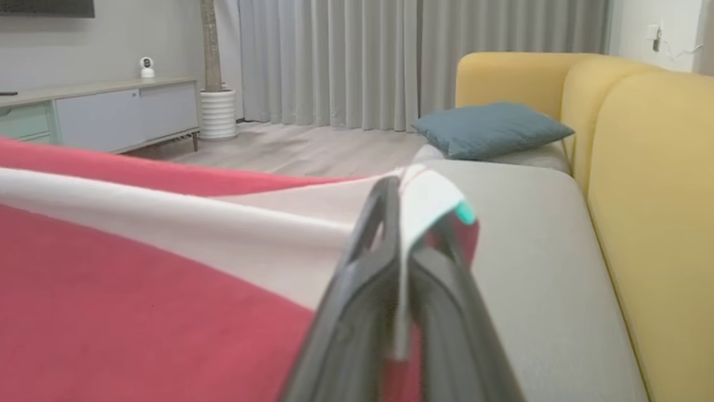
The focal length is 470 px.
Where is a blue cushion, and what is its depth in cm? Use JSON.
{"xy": [484, 131], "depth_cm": 167.7}
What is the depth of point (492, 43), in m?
3.63
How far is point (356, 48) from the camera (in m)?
3.91
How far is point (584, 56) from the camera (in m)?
2.67
